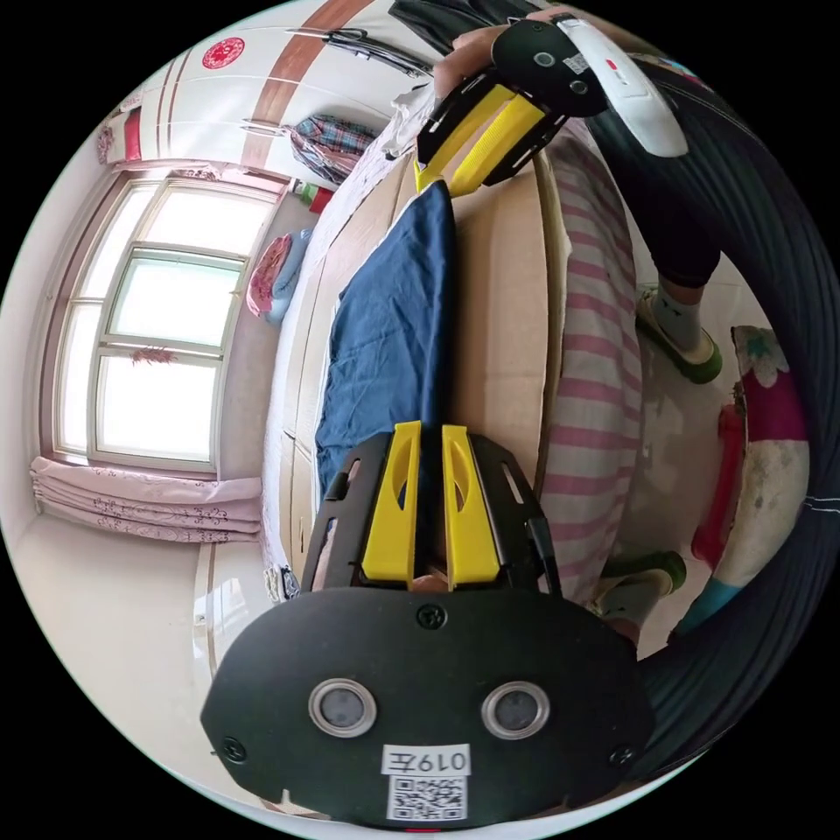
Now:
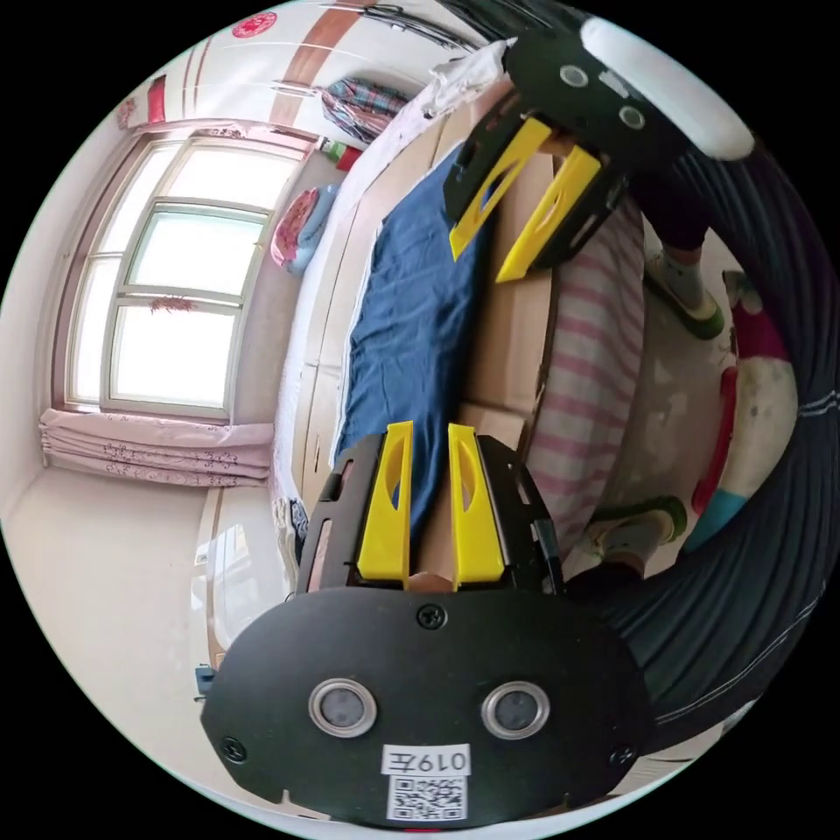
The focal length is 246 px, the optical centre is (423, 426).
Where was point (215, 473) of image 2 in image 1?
[206, 529]
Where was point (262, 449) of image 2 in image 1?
[251, 503]
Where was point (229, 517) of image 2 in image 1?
[223, 571]
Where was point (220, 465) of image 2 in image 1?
[210, 521]
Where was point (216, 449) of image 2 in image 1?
[205, 505]
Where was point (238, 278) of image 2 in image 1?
[217, 329]
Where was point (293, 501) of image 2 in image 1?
[284, 570]
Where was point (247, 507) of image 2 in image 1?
[240, 562]
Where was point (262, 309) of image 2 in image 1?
[242, 360]
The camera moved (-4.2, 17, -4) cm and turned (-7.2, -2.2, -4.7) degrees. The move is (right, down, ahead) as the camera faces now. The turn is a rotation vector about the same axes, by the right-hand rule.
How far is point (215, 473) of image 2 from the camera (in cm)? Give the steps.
Match in image 1: (206, 529)
Lens distortion: too large to triangulate
Depth: about 250.8 cm
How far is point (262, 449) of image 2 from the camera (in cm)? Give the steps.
Match in image 1: (251, 503)
Lens distortion: too large to triangulate
Depth: about 282.1 cm
